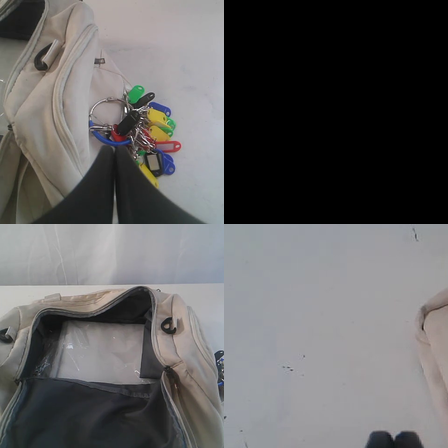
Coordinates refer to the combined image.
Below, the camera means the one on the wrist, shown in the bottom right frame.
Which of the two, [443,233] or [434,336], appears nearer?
[434,336]

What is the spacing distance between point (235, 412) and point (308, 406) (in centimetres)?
4.8

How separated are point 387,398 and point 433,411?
0.033 meters

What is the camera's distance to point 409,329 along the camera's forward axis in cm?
34.7

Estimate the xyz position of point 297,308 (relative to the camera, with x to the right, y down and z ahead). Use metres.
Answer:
(-0.033, -0.024, 0.379)

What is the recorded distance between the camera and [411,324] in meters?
0.351

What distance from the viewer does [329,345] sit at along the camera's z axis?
340 millimetres

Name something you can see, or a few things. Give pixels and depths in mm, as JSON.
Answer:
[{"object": "table", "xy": [241, 316], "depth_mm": 376}]

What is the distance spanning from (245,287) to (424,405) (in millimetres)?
207

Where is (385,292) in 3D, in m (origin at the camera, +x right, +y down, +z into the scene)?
(0.045, -0.040, 0.388)

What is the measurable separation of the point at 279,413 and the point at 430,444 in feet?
0.337

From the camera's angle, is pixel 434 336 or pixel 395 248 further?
pixel 395 248

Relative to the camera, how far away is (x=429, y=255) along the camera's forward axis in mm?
429

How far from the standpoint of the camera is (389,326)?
1.153 ft

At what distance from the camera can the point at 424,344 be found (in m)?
0.322

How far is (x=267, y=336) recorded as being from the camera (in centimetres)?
35.3

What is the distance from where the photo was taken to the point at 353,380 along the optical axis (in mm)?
309
